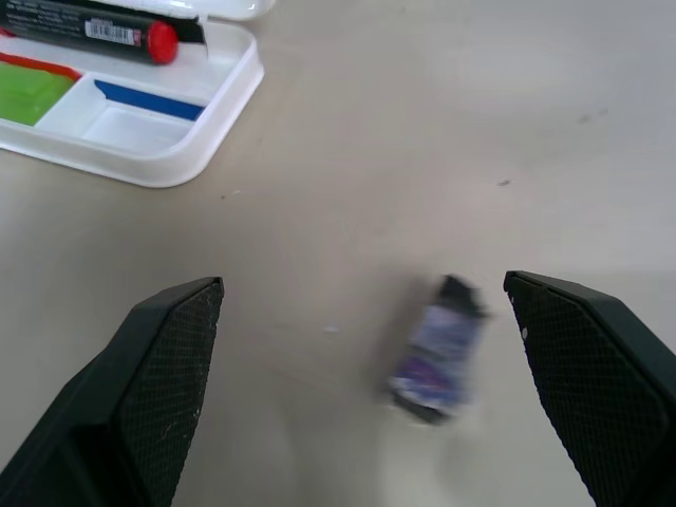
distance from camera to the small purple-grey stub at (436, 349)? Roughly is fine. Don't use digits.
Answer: Thirteen centimetres
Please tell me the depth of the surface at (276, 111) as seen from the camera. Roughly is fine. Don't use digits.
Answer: Twenty centimetres
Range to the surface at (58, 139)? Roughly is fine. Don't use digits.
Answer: Eighteen centimetres
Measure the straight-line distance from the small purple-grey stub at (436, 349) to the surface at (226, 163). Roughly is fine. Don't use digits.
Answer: Twelve centimetres
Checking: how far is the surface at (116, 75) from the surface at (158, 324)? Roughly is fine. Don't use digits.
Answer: Nineteen centimetres
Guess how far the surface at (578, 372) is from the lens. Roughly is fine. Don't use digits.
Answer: Seven centimetres
